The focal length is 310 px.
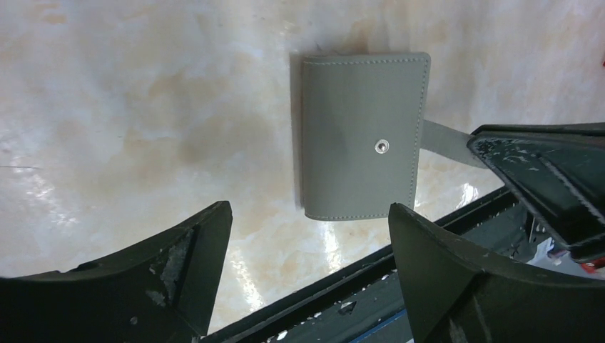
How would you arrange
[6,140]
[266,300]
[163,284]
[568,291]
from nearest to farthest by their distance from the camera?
1. [568,291]
2. [163,284]
3. [6,140]
4. [266,300]

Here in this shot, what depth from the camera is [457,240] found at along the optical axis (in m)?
0.098

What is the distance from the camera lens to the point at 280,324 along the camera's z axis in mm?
261

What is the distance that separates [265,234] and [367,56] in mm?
132

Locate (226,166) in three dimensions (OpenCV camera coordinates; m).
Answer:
(-0.048, -0.003, 0.184)

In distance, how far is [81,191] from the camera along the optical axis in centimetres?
15.6

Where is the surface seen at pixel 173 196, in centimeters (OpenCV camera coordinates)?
(-7.7, 1.4, 17.7)

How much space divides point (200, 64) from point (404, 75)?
112 mm

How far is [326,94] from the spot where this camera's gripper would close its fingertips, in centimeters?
6.9

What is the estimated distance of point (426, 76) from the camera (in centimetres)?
17.9

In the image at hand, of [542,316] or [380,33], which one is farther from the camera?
[380,33]

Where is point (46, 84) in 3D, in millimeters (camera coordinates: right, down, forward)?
(-115, -38, 134)

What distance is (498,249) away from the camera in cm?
36.0

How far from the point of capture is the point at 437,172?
0.875 feet

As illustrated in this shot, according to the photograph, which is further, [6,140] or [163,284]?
[6,140]

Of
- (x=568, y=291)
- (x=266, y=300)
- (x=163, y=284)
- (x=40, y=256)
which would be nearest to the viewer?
(x=568, y=291)

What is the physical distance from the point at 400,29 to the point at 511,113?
155mm

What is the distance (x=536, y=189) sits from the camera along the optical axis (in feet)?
0.587

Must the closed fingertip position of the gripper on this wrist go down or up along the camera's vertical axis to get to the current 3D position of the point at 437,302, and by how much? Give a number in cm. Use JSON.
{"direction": "down", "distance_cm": 2.0}

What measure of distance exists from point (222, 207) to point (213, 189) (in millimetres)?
54

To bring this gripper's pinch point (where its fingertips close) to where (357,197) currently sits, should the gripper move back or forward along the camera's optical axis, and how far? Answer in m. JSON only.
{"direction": "forward", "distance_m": 0.051}

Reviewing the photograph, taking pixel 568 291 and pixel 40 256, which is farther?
pixel 40 256

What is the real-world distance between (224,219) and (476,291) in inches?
4.00

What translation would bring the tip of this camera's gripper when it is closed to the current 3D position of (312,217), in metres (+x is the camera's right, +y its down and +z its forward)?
(0.003, 0.012, 0.061)

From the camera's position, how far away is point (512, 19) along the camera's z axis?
235mm

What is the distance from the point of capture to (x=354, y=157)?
19.0 cm

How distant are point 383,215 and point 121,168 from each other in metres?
0.159
